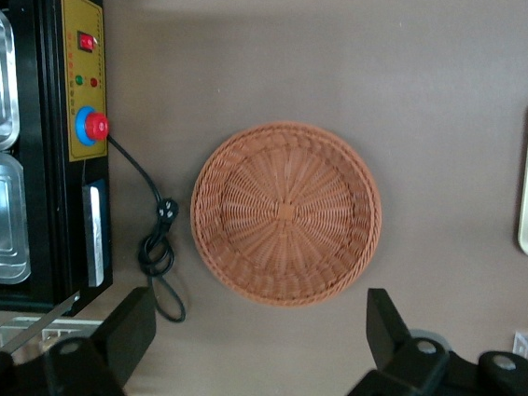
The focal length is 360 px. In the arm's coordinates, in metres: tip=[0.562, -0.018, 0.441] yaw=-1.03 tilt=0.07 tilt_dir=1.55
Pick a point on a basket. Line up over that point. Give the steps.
Basket: at (286, 209)
Spot straight below the gripper: (298, 176)
Gap right in the image ≈ -0.019 m
Gap up in the image ≈ -0.053 m
Image right, in the arm's axes = (cos(yaw), sin(yaw)) = (cos(-1.03), sin(-1.03)) = (0.515, -0.857)
Image up, in the arm's axes = (-sin(yaw), cos(yaw)) = (0.857, 0.515)
Move = gap right × image right + gap up × image up = -0.019 × (0.515, -0.857) + (-0.053) × (0.857, 0.515) = (-0.055, -0.011) m
New position = tip + move = (0.562, -0.018) + (-0.055, -0.011) = (0.507, -0.029) m
Distance to move = √((-0.055)² + (-0.011)²) = 0.056 m
Lined up before moving (within 0.02 m)? 0.056 ≥ 0.02, so no
